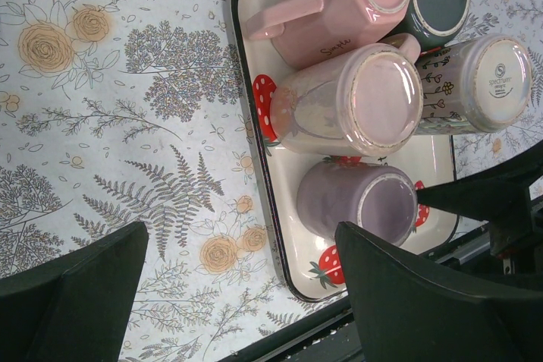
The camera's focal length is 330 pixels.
Operator: Estimate how much forward motion is left before the fingertips come level with the tray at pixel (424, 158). A rough figure will do. Reply in plain English.
Robot: Estimated 8 in.
Operator: distance left right from fingers to the tray? A rough figure will do. Reply in plain English.
Robot: My estimate is 9 in right.
Operator: fingertips—the mug at pixel (318, 27) distance? A rough figure will do. Reply in plain English.
Robot: About 8 in.
